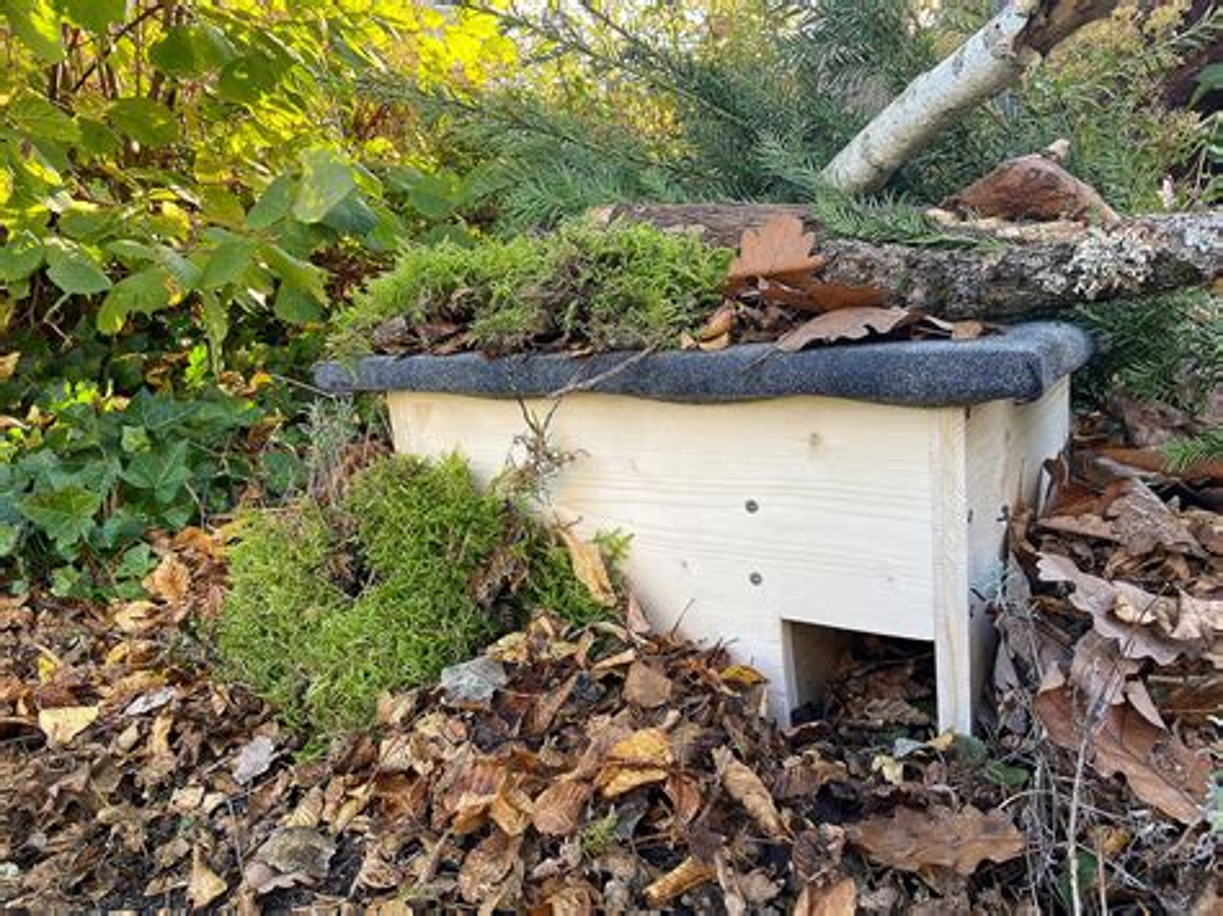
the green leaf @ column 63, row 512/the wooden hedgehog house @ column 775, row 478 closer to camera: The wooden hedgehog house
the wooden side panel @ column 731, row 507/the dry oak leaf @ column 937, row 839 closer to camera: The dry oak leaf
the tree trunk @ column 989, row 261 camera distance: 1039 mm
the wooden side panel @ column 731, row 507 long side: 433 mm
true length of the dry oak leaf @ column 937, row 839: 117 mm
